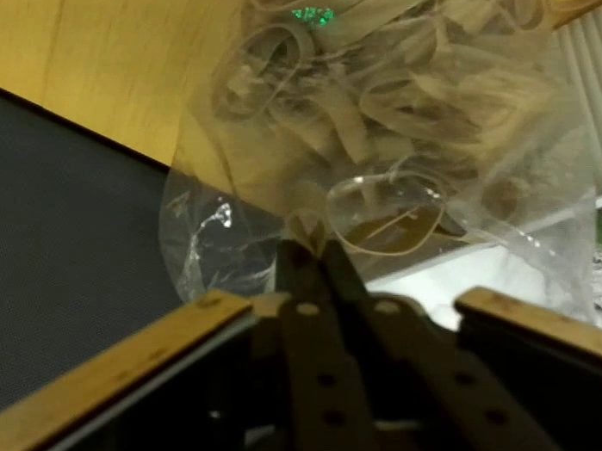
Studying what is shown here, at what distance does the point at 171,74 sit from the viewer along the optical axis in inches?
17.75

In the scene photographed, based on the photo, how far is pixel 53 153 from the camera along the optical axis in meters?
0.530

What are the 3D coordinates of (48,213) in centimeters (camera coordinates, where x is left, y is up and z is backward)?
(21.2, 1.0, -50.7)

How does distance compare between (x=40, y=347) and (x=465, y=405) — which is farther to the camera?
(x=40, y=347)

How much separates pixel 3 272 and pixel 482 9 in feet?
1.251

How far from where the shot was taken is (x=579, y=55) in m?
0.358

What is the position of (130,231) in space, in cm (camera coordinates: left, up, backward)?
(14.8, -0.6, -53.5)

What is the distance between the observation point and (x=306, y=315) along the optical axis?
0.402ft

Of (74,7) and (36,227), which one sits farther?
(36,227)

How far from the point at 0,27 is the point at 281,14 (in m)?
0.296

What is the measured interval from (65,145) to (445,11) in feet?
1.254

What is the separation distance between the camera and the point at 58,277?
482 mm

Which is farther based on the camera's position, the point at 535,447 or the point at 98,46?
the point at 98,46

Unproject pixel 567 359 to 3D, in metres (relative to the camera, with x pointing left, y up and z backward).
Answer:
(-0.045, -0.023, -0.116)

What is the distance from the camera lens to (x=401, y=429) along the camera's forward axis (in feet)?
0.323

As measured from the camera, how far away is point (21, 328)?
0.448 metres

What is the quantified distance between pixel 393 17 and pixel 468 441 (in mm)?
194

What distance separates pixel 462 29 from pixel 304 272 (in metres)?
0.150

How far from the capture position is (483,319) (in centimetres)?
12.9

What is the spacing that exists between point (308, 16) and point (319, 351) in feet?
0.571

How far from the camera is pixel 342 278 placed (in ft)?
0.478

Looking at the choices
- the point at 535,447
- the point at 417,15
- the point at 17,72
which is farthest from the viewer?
the point at 17,72

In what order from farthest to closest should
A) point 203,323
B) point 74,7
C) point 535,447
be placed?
1. point 74,7
2. point 203,323
3. point 535,447
